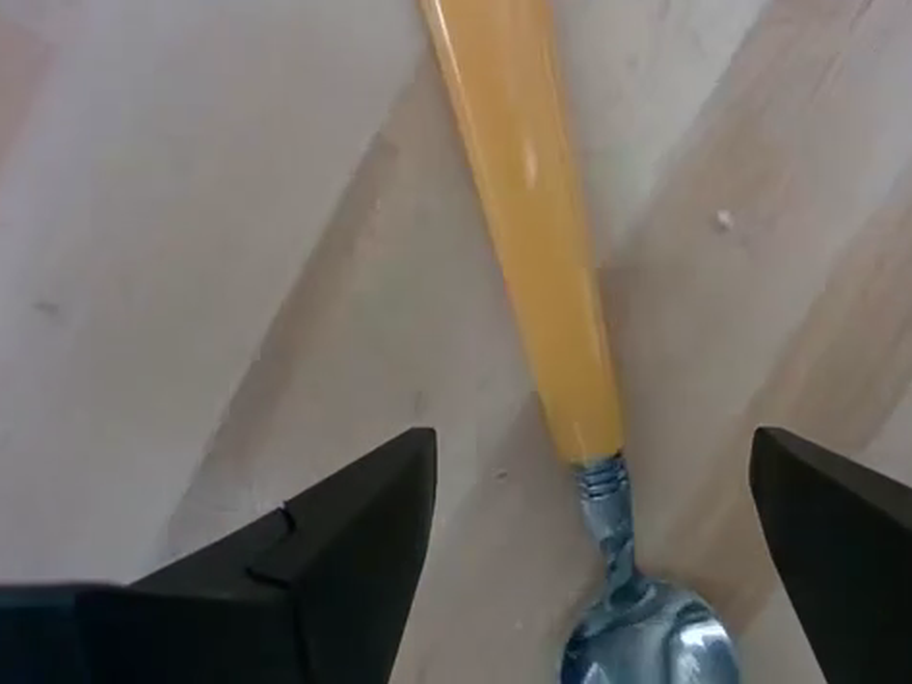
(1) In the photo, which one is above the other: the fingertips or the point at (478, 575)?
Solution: the fingertips
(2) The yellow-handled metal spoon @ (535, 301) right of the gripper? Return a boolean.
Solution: false
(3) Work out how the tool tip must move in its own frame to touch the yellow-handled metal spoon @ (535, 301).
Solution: left: 12 mm, up: 25 mm and forward: 7 mm
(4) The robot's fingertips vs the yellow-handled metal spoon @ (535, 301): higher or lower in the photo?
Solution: lower
